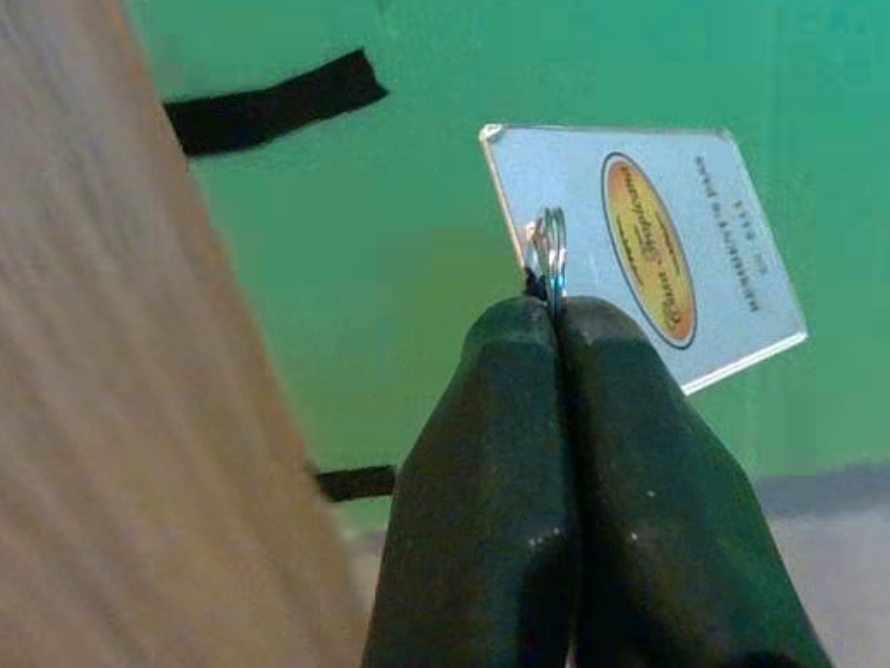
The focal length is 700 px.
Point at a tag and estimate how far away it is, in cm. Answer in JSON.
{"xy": [670, 241], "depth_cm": 14.6}
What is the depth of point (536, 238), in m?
0.117
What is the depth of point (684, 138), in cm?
16.0
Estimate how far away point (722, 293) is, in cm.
15.3
